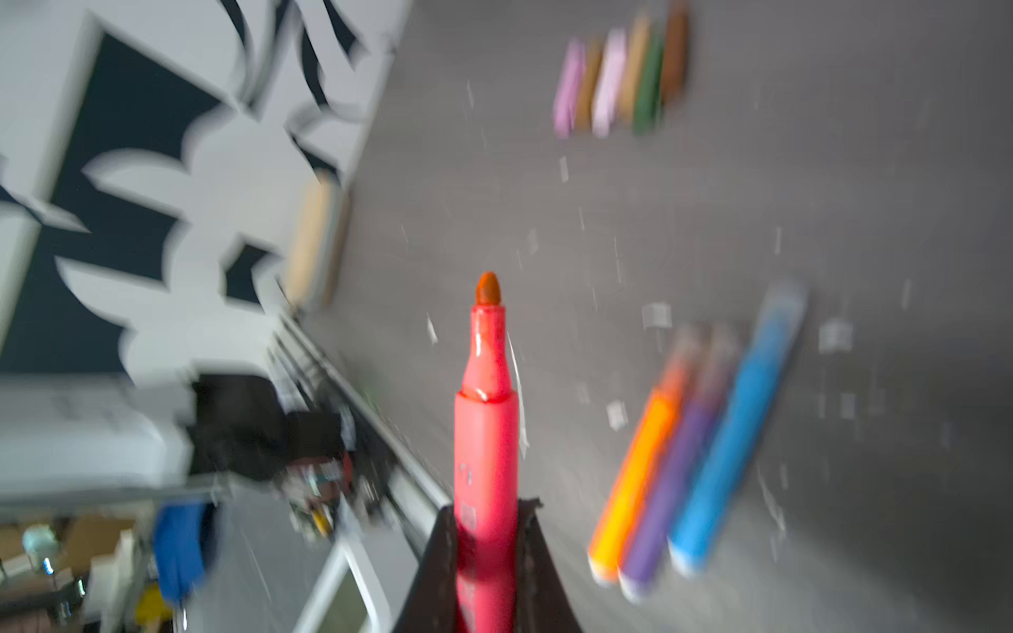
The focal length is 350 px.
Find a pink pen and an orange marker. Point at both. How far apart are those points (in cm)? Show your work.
Pink pen: pixel (603, 115), depth ≈ 25.5 cm
Orange marker: pixel (487, 399), depth ≈ 8.1 cm
Offset across the image ≈ 17.6 cm
Depth offset = 25.5 - 8.1 = 17.4 cm
Straight-line distance = √(offset across the image² + depth offset²) = √(17.6² + 17.4²) = 24.7 cm
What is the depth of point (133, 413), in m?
0.259
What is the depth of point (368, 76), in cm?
59.1
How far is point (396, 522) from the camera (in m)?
0.320
